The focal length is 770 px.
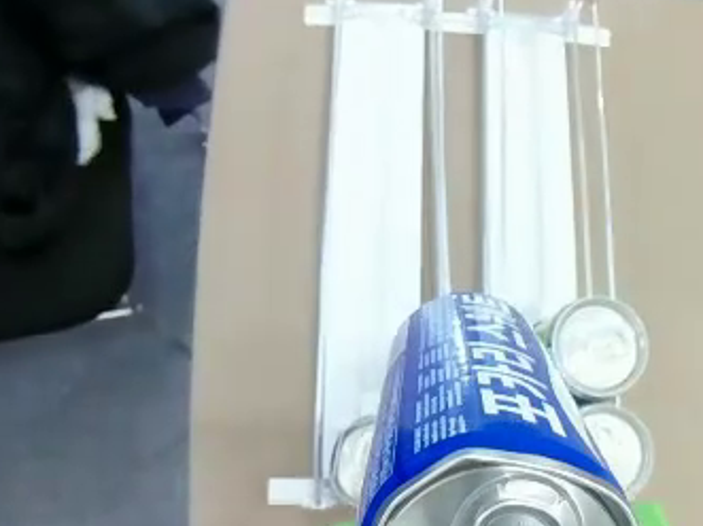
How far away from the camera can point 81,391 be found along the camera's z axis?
1.41m

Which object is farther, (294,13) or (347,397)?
(294,13)

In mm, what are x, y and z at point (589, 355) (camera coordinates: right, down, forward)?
(124, 48, 389)

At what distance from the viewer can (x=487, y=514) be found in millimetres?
110

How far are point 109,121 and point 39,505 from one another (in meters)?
0.73

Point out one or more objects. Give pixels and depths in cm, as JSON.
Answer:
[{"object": "blue can", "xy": [485, 429], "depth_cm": 12.0}, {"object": "dispenser", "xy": [402, 177], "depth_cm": 56.2}]

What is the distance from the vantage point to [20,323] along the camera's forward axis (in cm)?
105.1

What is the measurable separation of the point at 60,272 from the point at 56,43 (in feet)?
1.05

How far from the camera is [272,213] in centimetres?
55.8

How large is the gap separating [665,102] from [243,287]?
367 millimetres

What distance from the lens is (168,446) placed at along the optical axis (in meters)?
1.38

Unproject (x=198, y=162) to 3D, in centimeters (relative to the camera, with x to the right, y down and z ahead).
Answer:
(-30.9, -20.2, 152.8)

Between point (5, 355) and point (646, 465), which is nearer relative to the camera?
point (646, 465)

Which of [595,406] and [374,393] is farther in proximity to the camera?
[374,393]

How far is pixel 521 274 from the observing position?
0.55m

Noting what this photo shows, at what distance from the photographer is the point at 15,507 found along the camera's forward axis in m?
1.34

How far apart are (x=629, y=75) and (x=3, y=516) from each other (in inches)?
52.53

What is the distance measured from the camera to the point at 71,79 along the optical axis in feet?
3.52
